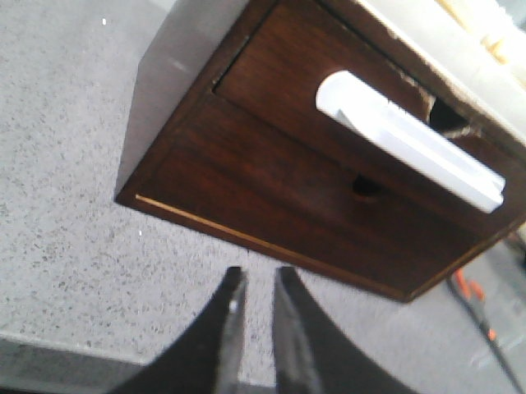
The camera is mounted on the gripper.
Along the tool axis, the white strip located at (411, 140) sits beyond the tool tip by 0.185 m.
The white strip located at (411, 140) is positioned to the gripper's right.
